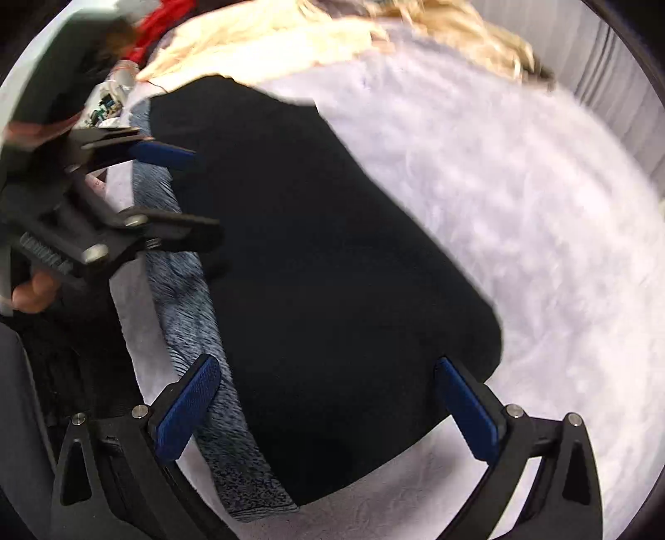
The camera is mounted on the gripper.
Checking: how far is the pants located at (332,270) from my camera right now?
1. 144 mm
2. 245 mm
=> 1. 144 mm
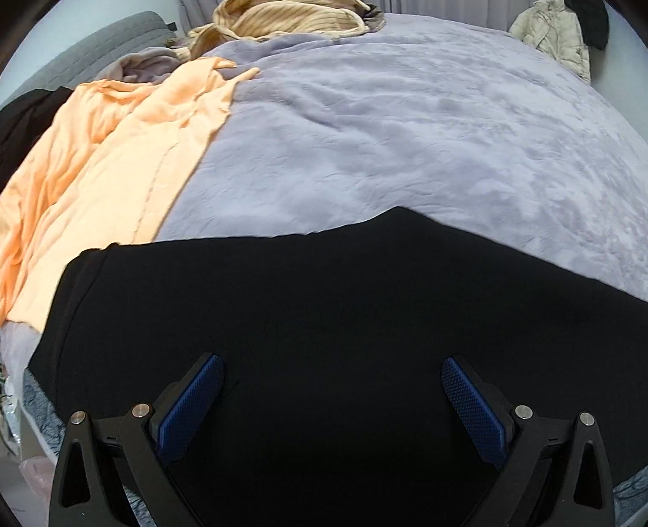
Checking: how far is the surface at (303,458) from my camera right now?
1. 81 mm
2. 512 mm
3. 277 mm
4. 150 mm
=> 1. 81 mm
